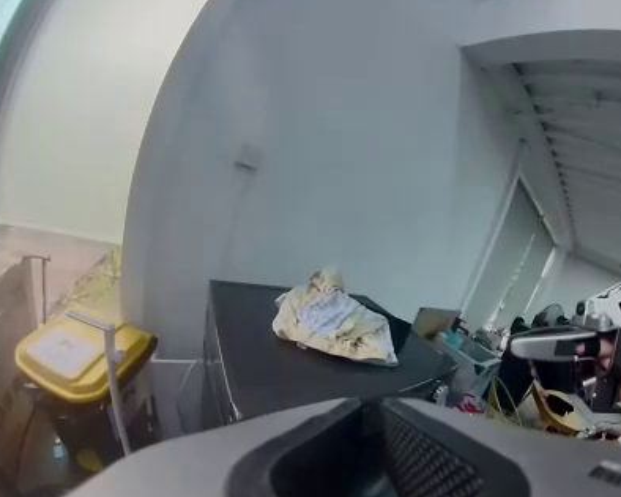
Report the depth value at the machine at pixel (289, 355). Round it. 44 centimeters
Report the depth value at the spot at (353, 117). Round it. 98 centimeters
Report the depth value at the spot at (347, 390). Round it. 37 centimeters
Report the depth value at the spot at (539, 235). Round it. 280 centimeters
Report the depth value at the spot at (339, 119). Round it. 96 centimeters
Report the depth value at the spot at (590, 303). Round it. 16 centimeters
